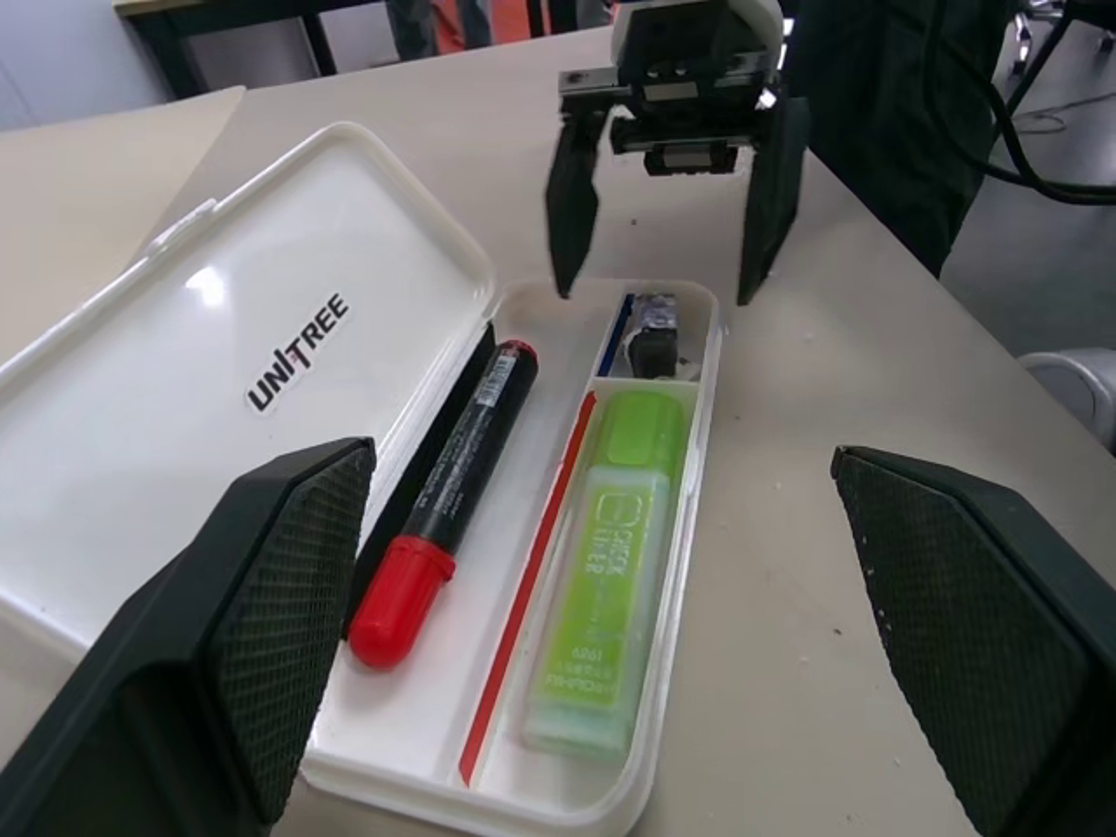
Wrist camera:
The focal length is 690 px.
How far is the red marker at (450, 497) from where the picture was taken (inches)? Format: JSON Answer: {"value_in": 8.0}
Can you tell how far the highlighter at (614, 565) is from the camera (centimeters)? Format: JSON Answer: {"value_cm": 18.1}
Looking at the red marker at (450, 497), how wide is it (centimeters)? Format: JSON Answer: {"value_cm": 1.6}
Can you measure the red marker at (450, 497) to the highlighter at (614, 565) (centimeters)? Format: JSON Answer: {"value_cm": 5.4}
